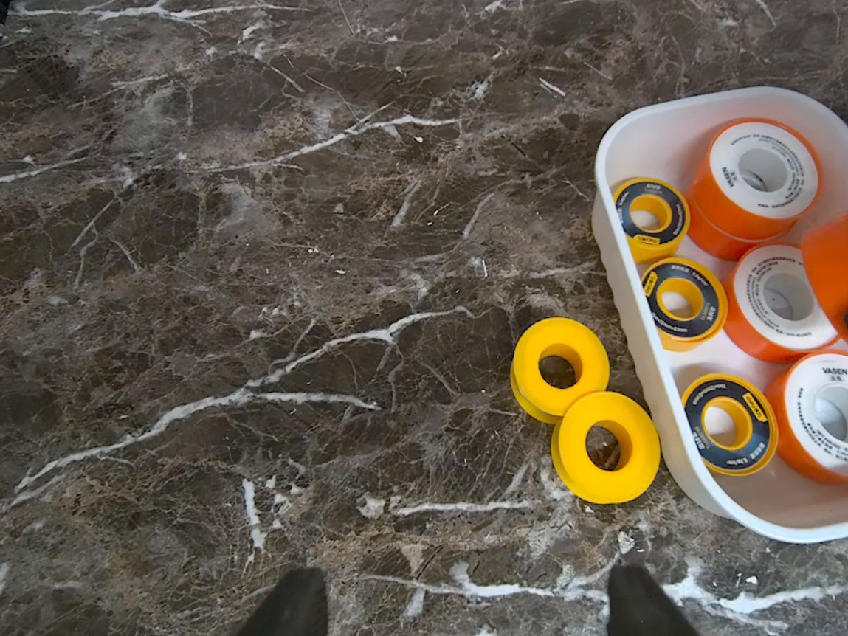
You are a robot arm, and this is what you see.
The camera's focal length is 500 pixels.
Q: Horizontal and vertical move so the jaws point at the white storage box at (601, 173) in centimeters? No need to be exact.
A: 8 centimetres to the right and 2 centimetres up.
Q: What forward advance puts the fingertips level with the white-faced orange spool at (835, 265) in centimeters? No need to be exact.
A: Approx. 16 centimetres.
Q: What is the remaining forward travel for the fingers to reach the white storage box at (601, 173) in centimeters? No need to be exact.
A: Approx. 24 centimetres.
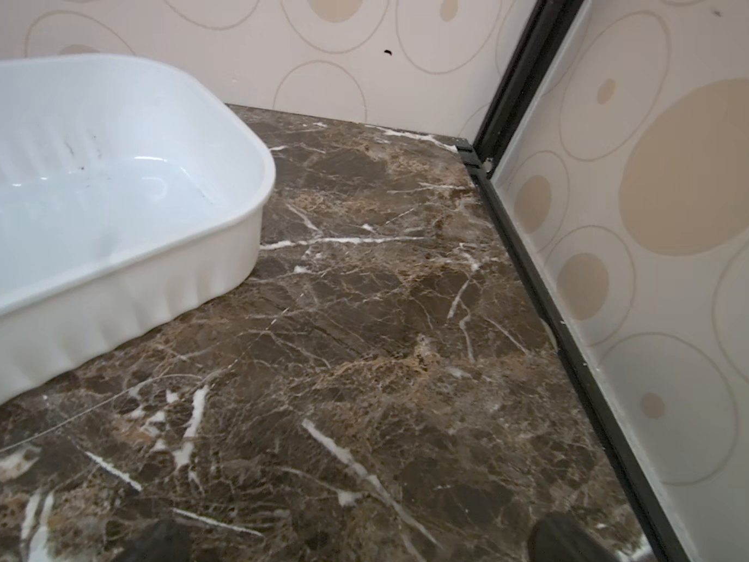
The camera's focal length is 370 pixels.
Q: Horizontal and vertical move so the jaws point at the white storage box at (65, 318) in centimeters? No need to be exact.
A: 12 centimetres to the left and 2 centimetres up.
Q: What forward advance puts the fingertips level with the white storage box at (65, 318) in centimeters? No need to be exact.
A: Approx. 7 centimetres.
